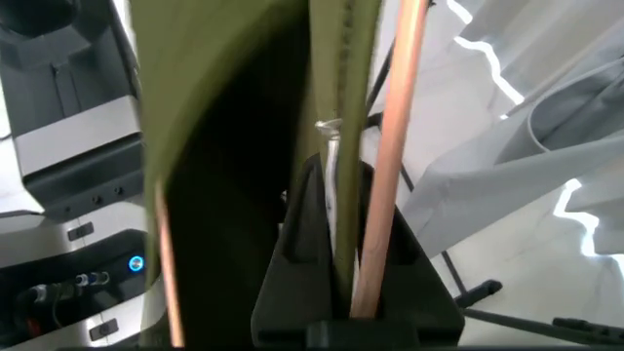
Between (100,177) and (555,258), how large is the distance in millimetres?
1404

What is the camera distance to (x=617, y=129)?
294 mm

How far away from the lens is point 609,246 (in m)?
1.110

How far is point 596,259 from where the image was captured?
1.135 m

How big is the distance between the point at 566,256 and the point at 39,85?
1.532 meters

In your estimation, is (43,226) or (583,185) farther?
(583,185)

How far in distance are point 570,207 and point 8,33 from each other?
1.619 m

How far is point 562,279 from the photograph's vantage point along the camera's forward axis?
1.107 m

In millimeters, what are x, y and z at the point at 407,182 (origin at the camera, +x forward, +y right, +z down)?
(1181, 358, 29)

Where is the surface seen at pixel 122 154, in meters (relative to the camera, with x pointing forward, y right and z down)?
(0.353, -0.217, -0.024)

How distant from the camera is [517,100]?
1.310 m

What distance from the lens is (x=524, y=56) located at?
1.227 meters

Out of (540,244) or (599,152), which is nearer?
(599,152)

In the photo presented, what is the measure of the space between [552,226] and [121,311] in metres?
1.393

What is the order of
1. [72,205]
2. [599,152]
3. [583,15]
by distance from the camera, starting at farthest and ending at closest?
[583,15] > [72,205] > [599,152]

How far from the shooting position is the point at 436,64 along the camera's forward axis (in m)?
1.362

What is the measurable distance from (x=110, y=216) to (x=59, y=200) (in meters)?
0.074

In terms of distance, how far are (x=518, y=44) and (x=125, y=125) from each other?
144.4cm

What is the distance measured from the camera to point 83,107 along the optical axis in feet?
1.175

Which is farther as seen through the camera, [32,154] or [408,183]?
[408,183]

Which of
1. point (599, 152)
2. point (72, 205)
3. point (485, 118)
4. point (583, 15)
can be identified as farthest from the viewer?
point (485, 118)

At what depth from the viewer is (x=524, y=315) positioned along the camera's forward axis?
3.471ft

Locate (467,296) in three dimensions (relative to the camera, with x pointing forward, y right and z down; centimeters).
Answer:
(104.7, 52.5, 41.1)
